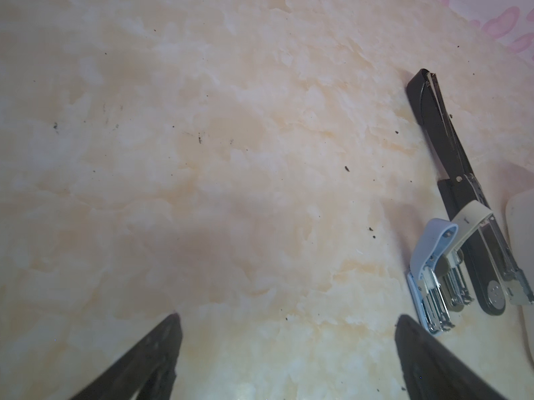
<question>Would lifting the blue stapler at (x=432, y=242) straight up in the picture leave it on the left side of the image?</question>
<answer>no</answer>
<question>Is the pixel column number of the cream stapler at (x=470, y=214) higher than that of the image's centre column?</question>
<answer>yes</answer>
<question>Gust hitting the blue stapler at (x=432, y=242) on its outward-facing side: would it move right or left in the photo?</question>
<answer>left</answer>
